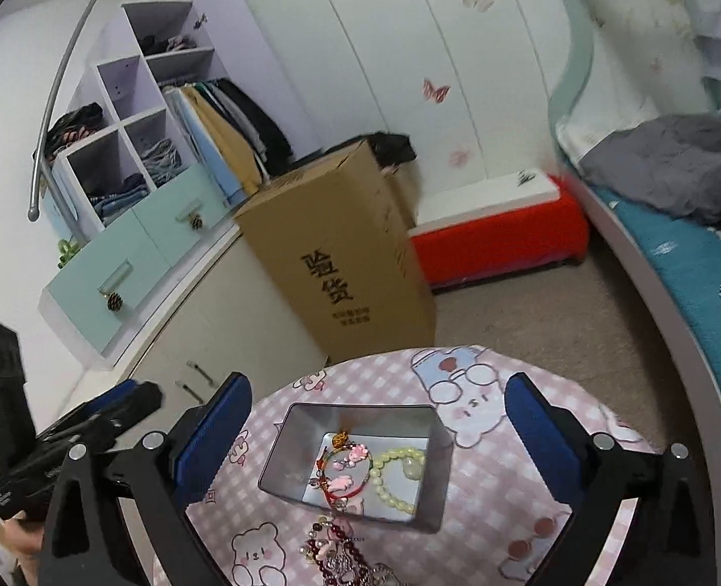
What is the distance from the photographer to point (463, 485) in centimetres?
21.6

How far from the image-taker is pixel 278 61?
1.177 meters

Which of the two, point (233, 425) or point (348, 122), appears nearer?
point (233, 425)

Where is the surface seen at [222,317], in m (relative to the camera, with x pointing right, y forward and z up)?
(-0.426, 0.909, -0.075)

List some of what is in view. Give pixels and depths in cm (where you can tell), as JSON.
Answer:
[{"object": "grey metal tin", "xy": [281, 457], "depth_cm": 25.6}, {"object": "grey blanket", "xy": [694, 175]}, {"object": "pale green bead bracelet", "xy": [396, 475]}, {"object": "pink bear-print cloth", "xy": [500, 496], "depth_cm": 19.3}, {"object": "tall cardboard box", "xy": [342, 256], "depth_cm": 99.4}]

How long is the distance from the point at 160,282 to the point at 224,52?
1.156m

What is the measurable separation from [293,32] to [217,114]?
570mm

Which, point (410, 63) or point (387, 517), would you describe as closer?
point (387, 517)

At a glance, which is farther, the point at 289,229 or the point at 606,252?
the point at 606,252

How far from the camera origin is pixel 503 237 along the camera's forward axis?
118.5 centimetres

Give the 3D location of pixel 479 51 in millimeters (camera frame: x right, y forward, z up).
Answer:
(500, 989, 1044)

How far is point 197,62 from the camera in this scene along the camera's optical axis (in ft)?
3.601

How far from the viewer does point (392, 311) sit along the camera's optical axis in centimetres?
111.1

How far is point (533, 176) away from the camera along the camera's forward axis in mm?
1196

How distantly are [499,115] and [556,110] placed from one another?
281 mm

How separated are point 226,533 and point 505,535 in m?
0.290

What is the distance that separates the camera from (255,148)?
1.181 metres

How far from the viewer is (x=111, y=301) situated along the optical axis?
63.9 cm
